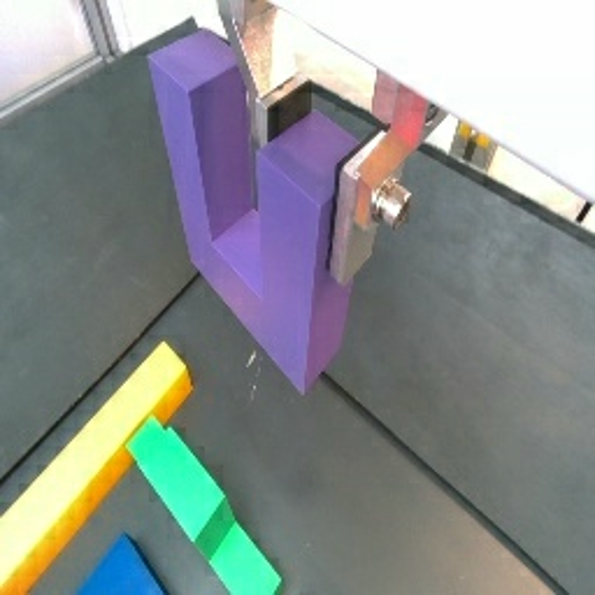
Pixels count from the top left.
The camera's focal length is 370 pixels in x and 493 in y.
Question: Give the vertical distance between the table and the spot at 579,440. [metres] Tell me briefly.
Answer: It's 0.074 meters up.

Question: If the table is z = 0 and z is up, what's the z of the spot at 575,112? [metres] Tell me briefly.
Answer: It's 0.333 meters up.

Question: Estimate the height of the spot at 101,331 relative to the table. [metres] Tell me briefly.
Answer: Its height is 0.028 meters.

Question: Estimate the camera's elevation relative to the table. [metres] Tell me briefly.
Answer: It's 0.365 meters up.

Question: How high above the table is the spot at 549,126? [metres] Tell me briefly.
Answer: Its height is 0.330 meters.

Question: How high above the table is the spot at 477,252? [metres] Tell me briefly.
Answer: Its height is 0.125 meters.

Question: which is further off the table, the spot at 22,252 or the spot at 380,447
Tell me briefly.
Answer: It's the spot at 22,252.

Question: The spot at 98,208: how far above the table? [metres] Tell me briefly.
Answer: Its height is 0.091 meters.

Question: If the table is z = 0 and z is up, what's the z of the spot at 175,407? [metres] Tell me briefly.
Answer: Its height is 0.000 meters.

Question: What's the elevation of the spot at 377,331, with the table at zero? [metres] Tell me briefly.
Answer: Its height is 0.051 meters.

